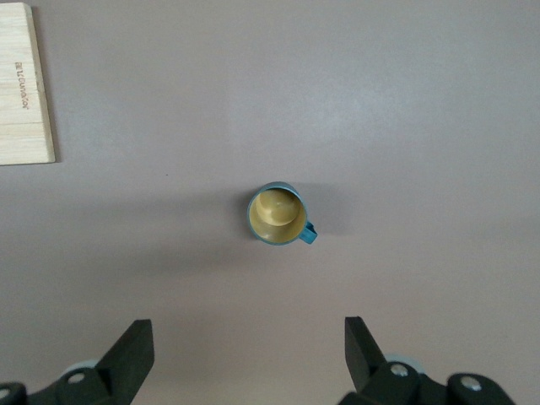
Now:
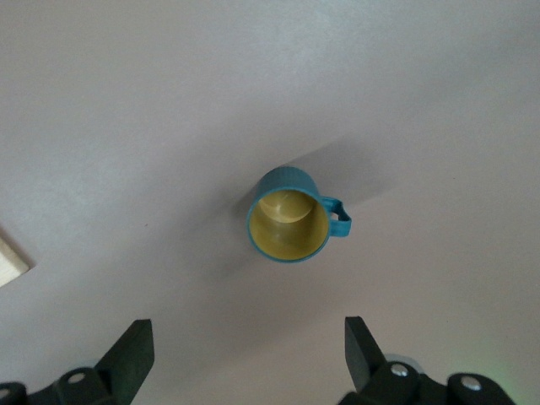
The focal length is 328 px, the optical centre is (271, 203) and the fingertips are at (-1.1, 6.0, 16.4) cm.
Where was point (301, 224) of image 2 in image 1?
[284, 227]
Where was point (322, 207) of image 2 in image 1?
[304, 212]
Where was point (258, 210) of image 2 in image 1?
[255, 206]
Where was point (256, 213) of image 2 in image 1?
[253, 206]
